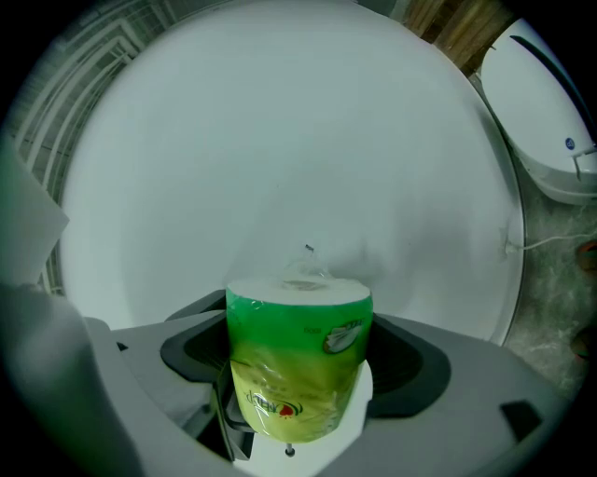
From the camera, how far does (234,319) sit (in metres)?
0.070

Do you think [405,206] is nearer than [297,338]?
No

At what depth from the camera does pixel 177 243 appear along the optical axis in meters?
0.145

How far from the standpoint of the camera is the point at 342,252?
14.7cm

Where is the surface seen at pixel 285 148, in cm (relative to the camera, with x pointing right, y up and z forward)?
(-1.5, 10.4, 14.3)

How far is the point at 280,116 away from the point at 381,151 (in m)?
0.132

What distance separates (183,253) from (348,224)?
7.84 inches

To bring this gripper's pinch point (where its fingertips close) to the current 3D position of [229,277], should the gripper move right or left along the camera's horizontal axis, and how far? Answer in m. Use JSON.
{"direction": "left", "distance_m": 0.072}

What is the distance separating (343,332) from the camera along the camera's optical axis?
0.067 metres

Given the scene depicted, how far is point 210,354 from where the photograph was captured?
0.196 feet

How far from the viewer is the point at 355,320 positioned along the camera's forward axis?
0.070 metres

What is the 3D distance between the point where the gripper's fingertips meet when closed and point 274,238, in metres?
0.070

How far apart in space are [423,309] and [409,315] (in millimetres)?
28

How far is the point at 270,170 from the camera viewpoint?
14.4 centimetres

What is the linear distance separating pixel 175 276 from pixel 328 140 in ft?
0.836

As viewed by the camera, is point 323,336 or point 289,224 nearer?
point 323,336

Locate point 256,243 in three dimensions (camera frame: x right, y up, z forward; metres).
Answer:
(-0.045, -0.004, 0.147)

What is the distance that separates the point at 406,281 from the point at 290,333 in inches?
6.40

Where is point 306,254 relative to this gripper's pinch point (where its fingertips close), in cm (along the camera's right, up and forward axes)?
(1.5, 3.7, 4.1)

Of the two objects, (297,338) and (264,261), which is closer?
(297,338)

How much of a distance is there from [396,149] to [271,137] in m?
0.159

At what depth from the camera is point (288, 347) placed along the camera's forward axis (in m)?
0.061

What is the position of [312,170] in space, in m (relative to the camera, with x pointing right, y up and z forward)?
(0.014, 0.075, 0.144)

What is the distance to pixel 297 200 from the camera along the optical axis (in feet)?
0.477

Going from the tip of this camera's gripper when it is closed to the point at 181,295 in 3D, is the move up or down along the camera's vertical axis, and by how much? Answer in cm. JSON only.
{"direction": "down", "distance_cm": 2.1}
